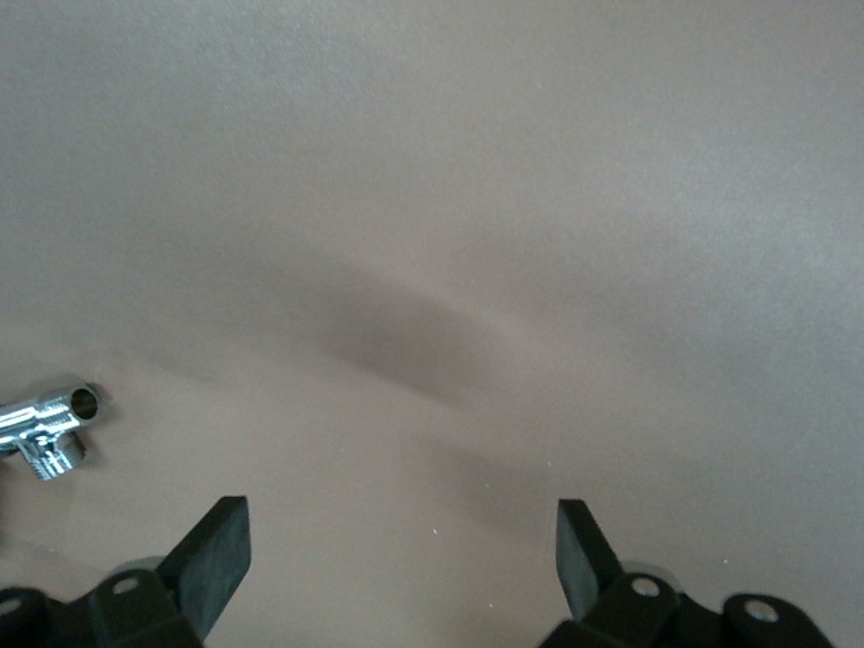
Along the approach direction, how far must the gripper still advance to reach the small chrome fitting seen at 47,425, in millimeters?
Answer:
66 mm
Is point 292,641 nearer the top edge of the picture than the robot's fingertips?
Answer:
No
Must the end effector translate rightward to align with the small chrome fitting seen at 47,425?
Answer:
No
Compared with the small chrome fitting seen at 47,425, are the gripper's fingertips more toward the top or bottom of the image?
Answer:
Bottom
